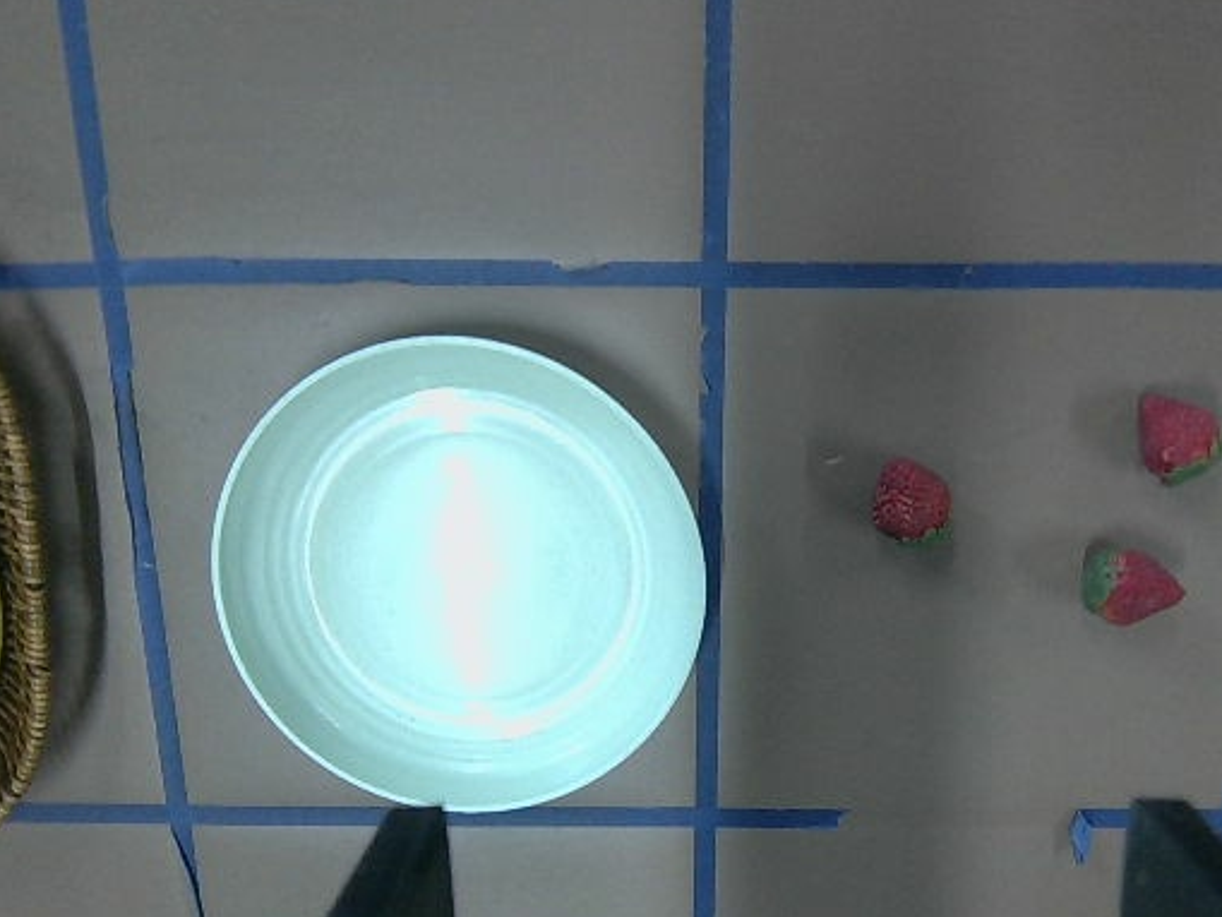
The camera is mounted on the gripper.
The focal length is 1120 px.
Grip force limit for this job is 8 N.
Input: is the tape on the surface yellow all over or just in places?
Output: It's not yellow, it's blue
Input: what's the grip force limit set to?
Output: The grip force limit is 8 N.
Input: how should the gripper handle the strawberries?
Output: Gently, with a light grip
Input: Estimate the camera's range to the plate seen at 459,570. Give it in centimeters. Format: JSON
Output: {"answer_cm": 46.6}
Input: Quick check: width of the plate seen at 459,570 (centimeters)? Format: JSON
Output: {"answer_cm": 19.6}
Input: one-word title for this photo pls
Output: Tabletop
